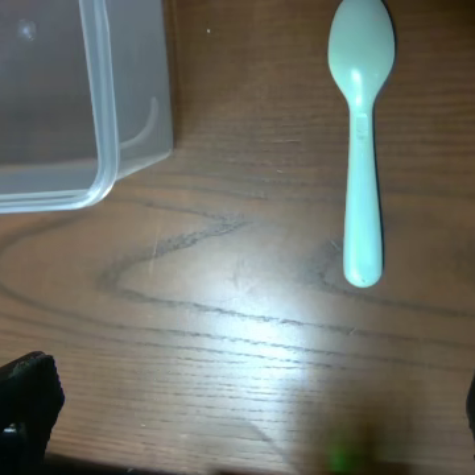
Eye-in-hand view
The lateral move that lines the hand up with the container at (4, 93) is 160 millimeters left.
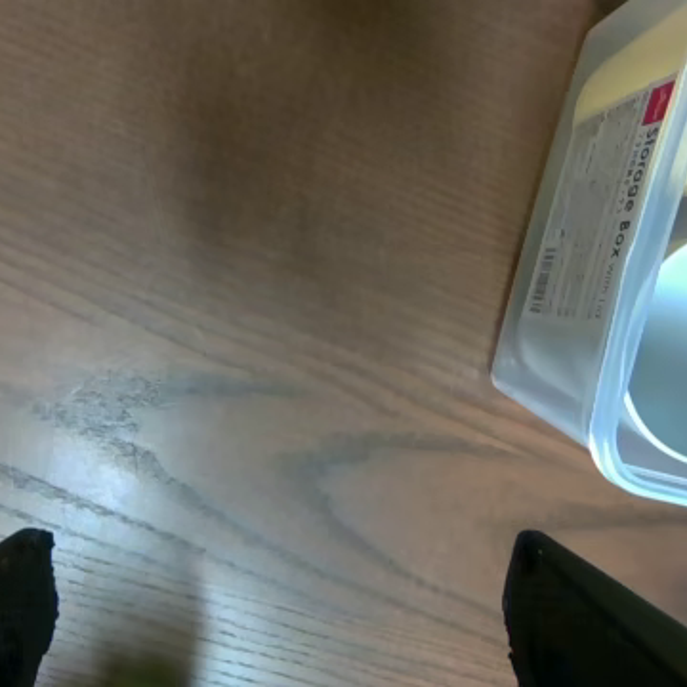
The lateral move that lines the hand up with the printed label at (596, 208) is 109 millimeters right.
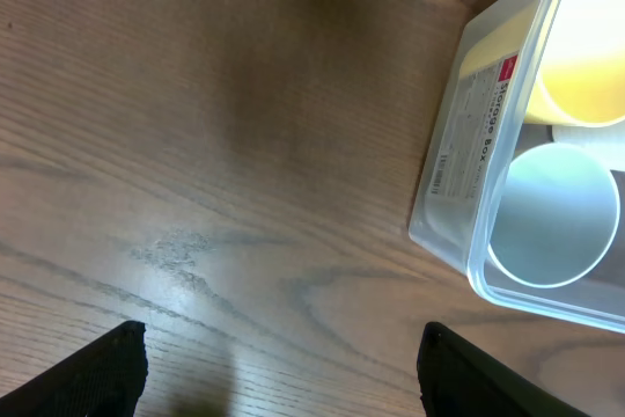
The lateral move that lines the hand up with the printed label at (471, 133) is 108 millimeters right.
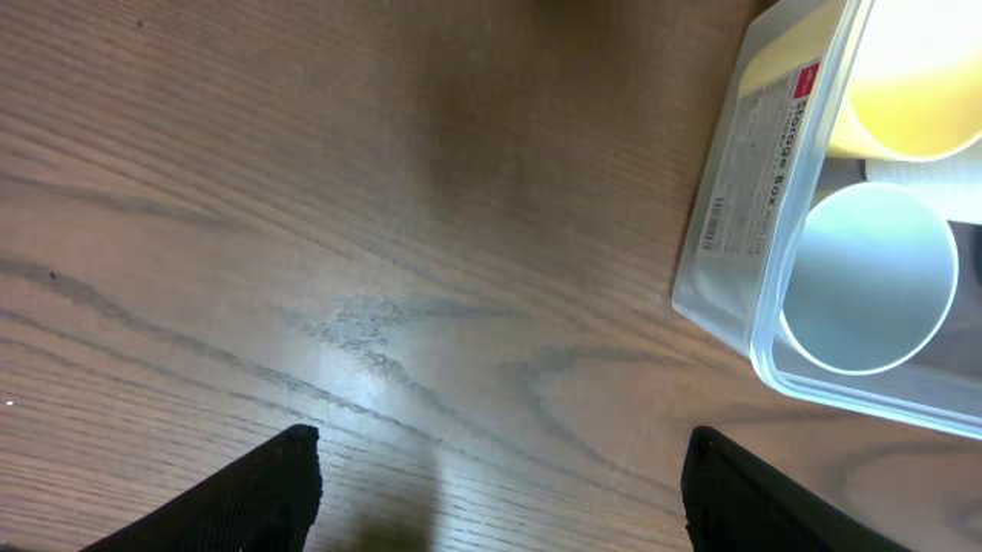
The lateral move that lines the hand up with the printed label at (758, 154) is 110 millimeters right.
